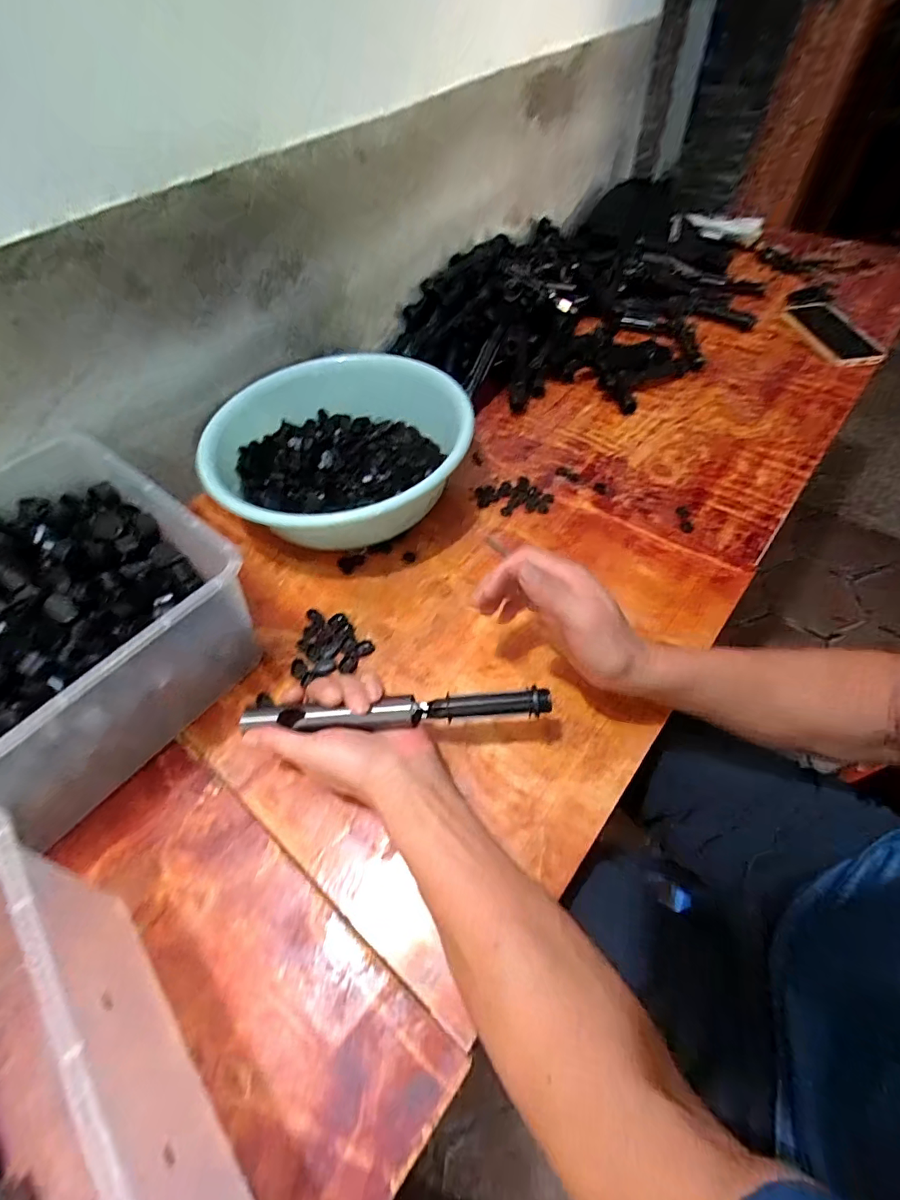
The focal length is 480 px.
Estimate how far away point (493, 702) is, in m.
0.370
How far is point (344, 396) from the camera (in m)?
0.519
